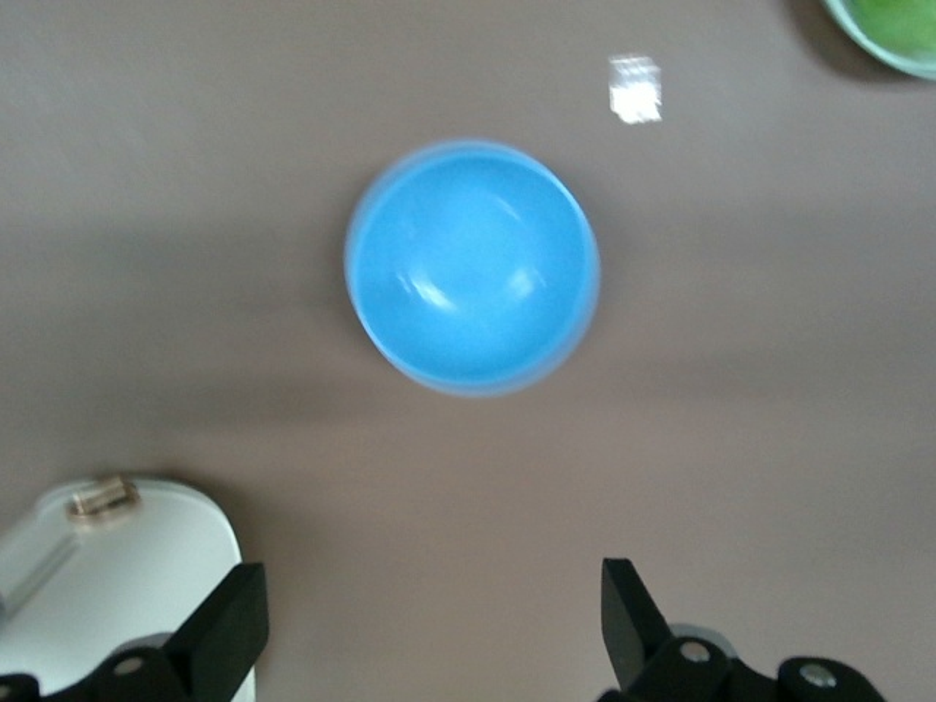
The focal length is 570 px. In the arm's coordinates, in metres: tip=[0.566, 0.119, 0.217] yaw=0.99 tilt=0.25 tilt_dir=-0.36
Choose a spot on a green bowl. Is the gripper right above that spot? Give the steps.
Green bowl: pixel (901, 43)
Going straight down, the gripper lands at: (437, 356)
Error right in the image: about 0.267 m
Error up in the image: about 0.171 m
Image right, in the arm's axes = (cos(yaw), sin(yaw)) = (cos(0.99), sin(0.99)) = (0.549, 0.836)
Image up, in the arm's axes = (-sin(yaw), cos(yaw)) = (-0.836, 0.549)
Move = error right * image right + error up * image up = 0.267 * (0.549, 0.836) + 0.171 * (-0.836, 0.549) = (0.004, 0.317) m
Target = tip + move = (0.566, 0.119) + (0.004, 0.317) = (0.570, 0.436) m
Length of the move = sqrt(0.004^2 + 0.317^2) = 0.317 m
Lined up (within 0.02 m)? 0.317 >= 0.02, so no
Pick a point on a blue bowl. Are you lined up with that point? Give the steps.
Blue bowl: pixel (473, 252)
Going straight down, the gripper lands at: (437, 356)
Error right in the image: about 0.024 m
Error up in the image: about 0.060 m
Image right, in the arm's axes = (cos(yaw), sin(yaw)) = (cos(0.99), sin(0.99)) = (0.549, 0.836)
Image up, in the arm's axes = (-sin(yaw), cos(yaw)) = (-0.836, 0.549)
Move = error right * image right + error up * image up = 0.024 * (0.549, 0.836) + 0.060 * (-0.836, 0.549) = (-0.037, 0.053) m
Target = tip + move = (0.566, 0.119) + (-0.037, 0.053) = (0.529, 0.172) m
Length of the move = sqrt((-0.037)^2 + 0.053^2) = 0.065 m
Lined up (within 0.02 m)? 0.065 >= 0.02, so no
